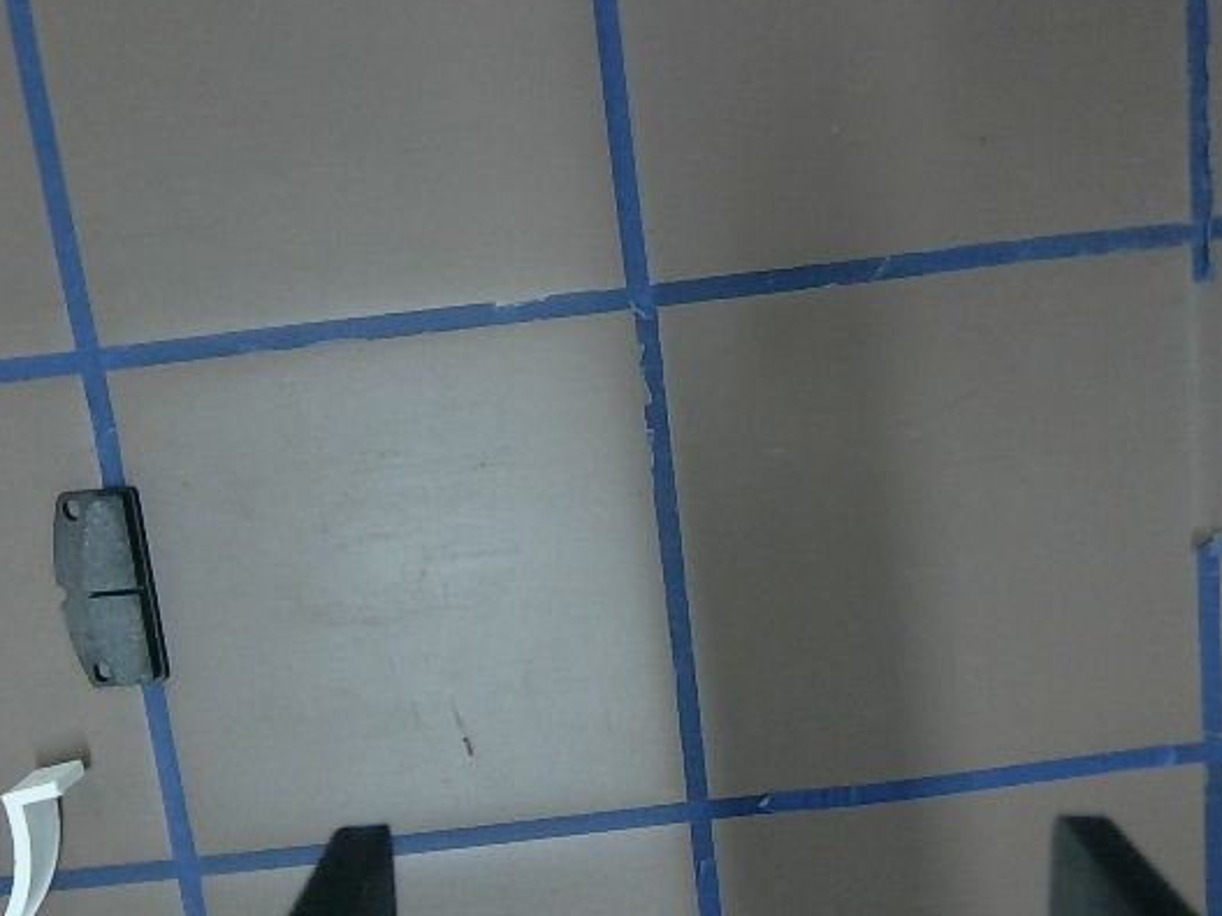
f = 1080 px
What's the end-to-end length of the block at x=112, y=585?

9.0 cm

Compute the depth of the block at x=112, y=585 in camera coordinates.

47.2 cm

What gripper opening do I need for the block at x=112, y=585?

4.1 cm

